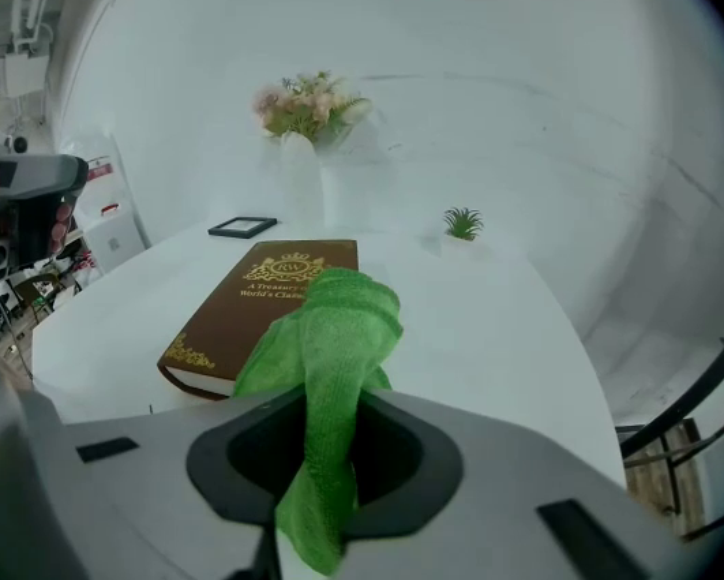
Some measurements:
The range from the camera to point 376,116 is 12.5 inches.
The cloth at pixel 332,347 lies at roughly 3.4 inches from the camera.
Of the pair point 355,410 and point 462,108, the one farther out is point 462,108.
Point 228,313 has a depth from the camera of 6.4 inches.
